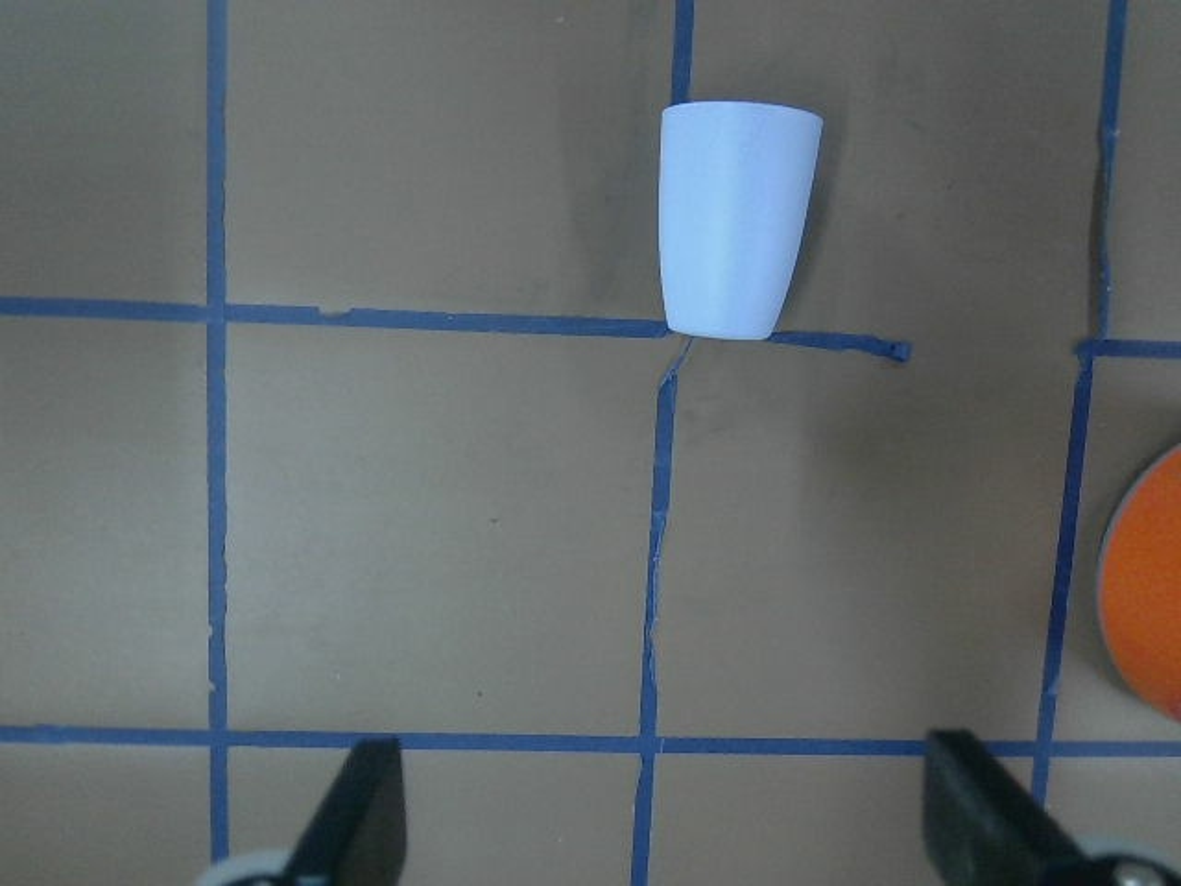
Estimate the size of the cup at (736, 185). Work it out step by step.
Real span ≈ 10.6 cm
Opposite edges: (722, 336), (744, 103)
Apparent span = √((744 - 722)² + (336 - 103)²) = 234 px
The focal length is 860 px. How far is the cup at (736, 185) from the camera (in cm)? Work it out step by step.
Depth = focal length × real span / apparent span = 860 × 10.6 / 234 = 39.0 cm
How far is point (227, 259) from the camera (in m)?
0.45
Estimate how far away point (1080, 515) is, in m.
0.49
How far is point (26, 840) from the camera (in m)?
0.49
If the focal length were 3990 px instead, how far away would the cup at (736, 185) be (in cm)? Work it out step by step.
Depth = focal length × real span / apparent span = 3990 × 10.6 / 234 = 180.7 cm
